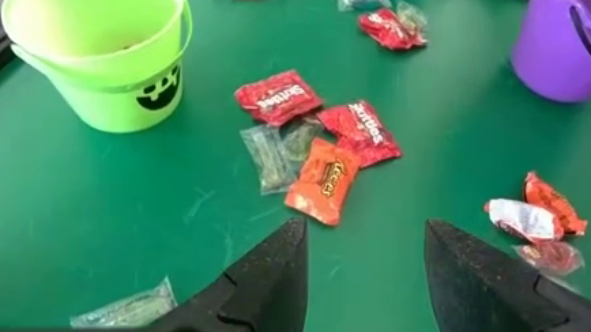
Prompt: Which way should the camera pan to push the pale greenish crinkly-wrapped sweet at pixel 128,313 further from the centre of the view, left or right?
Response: right

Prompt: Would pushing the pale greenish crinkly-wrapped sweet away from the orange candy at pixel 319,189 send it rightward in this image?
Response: no

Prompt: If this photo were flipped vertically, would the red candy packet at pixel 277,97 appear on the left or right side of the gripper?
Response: left

